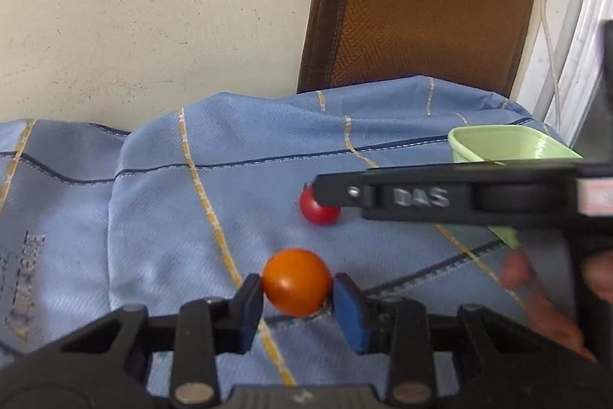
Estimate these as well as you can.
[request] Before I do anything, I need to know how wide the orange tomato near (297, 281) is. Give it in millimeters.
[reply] 28 mm
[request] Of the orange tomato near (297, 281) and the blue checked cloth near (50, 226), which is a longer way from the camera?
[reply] the blue checked cloth
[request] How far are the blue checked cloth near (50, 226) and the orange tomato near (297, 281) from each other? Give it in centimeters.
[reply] 17.7 cm
